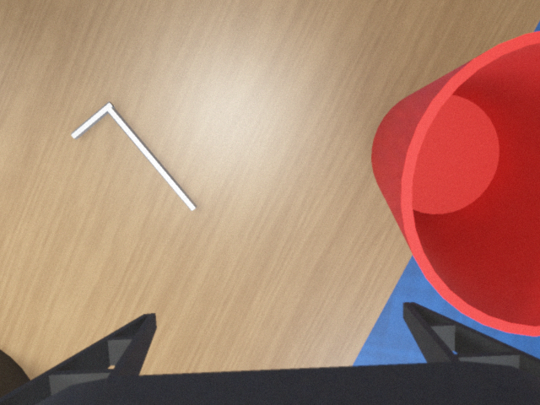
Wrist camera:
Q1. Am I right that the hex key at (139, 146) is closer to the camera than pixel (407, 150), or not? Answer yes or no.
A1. No.

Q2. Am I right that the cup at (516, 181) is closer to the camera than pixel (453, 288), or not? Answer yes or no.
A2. No.

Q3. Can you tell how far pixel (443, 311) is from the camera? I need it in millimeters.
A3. Maybe 275 millimeters.

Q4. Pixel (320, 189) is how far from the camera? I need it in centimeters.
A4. About 26.2 centimeters from the camera.

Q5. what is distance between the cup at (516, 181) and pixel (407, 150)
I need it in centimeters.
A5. Looks like 11.0 centimeters.

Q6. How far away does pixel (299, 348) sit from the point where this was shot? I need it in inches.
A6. Pixel (299, 348) sits about 10.9 inches away.

